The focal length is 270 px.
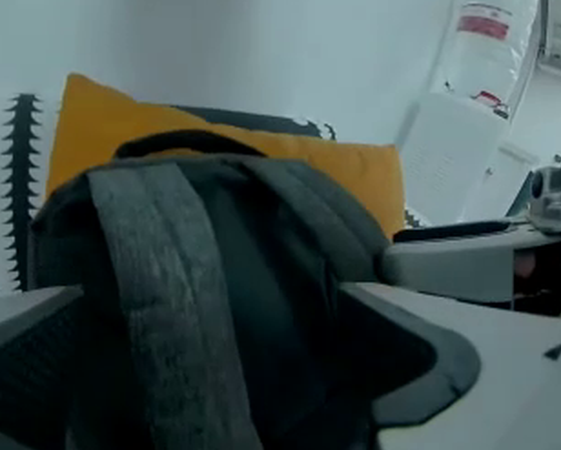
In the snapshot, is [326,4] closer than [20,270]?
No

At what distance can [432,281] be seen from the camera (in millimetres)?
162

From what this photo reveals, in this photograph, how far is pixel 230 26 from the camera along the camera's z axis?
35.7cm

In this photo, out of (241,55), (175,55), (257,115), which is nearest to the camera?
(175,55)

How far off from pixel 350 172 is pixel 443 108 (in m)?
0.648

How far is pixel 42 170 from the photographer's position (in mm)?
248

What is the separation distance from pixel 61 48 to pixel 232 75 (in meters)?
0.276

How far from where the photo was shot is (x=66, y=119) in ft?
0.732

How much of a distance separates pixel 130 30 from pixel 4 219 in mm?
303

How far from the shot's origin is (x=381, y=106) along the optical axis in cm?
76.7

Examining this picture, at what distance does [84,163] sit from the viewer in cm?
22.5

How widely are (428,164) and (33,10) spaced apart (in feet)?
3.470

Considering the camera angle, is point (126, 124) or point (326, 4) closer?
point (126, 124)

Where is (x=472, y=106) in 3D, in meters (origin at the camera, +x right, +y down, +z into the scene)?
(0.609, -0.324, 0.744)

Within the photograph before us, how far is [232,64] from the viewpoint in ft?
1.323

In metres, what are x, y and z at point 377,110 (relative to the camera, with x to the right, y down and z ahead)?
(0.299, -0.323, 0.765)

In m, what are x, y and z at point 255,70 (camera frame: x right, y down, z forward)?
(-0.036, -0.274, 0.438)

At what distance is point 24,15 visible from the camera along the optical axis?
17.3 centimetres

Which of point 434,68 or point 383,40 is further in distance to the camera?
point 434,68

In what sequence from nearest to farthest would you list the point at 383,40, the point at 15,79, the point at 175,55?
1. the point at 15,79
2. the point at 175,55
3. the point at 383,40

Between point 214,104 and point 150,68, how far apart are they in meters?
0.131

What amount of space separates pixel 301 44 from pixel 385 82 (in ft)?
1.207

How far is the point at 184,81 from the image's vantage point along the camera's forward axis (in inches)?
14.53
